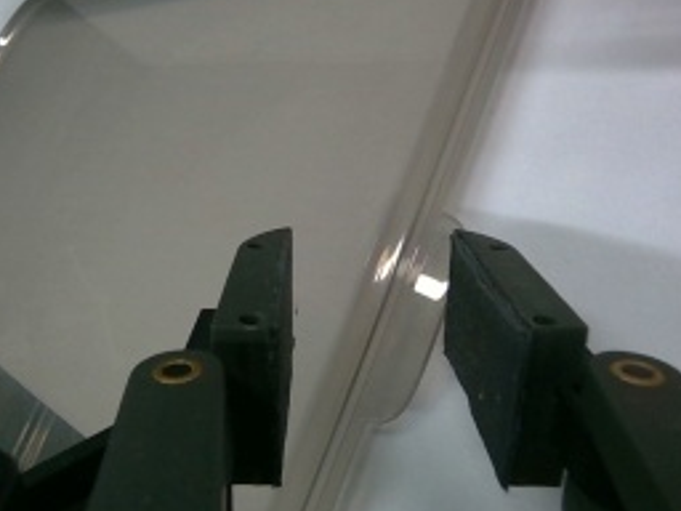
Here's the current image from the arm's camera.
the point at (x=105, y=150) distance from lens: 21.6 cm
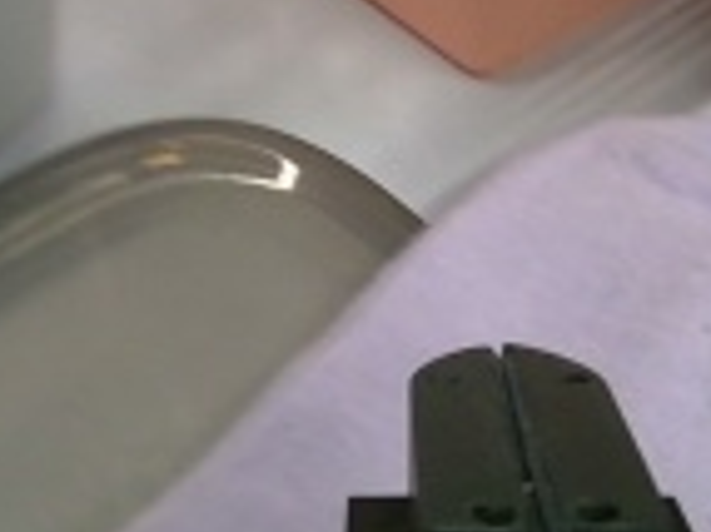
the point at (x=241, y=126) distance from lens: 17.8 cm
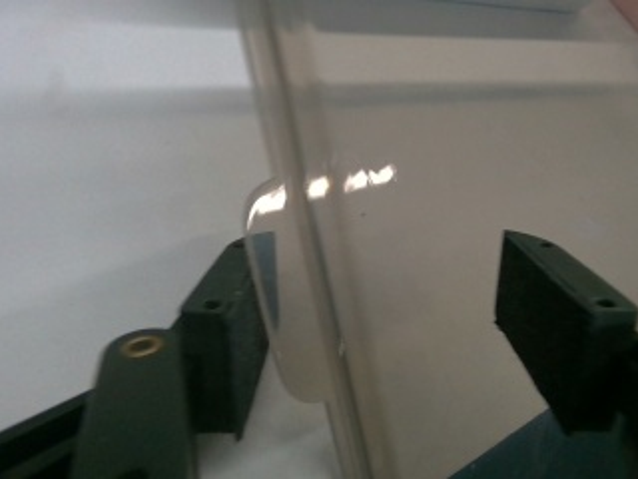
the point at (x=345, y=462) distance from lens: 8.4 cm
